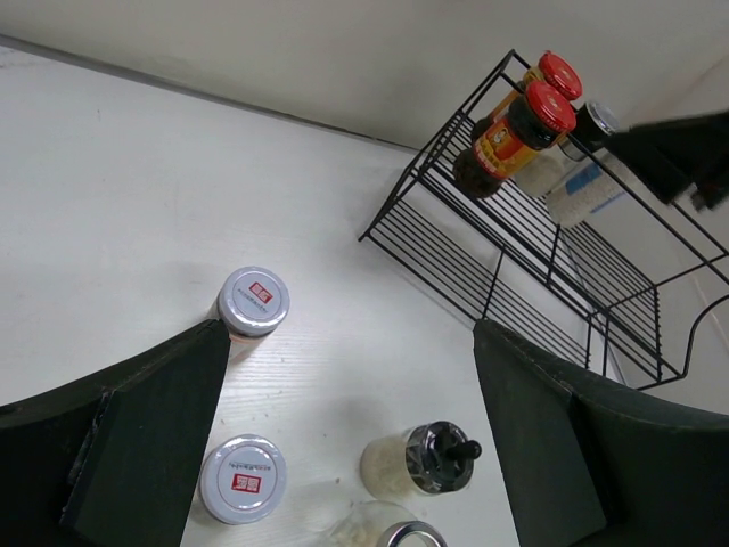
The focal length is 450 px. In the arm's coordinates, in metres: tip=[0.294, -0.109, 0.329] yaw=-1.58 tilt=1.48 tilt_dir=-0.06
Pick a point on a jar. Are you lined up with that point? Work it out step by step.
Jar: pixel (540, 114)
Going straight down, the gripper lands at: (183, 473)
Gap right in the image ≈ 0.230 m
Gap up in the image ≈ 0.313 m
Image right, in the arm's axes = (cos(yaw), sin(yaw)) = (cos(-1.58), sin(-1.58)) = (-0.009, -1.000)
Image up, in the arm's axes = (-sin(yaw), cos(yaw)) = (1.000, -0.009)
Move = gap right · image right + gap up · image up = 0.230 · (-0.009, -1.000) + 0.313 · (1.000, -0.009) = (0.311, -0.233) m
Target = tip + move = (0.294, -0.109) + (0.311, -0.233) = (0.605, -0.342) m
Distance to move = √(0.311² + (-0.233)²) = 0.389 m
Lined up (within 0.02 m)? 0.389 ≥ 0.02, so no
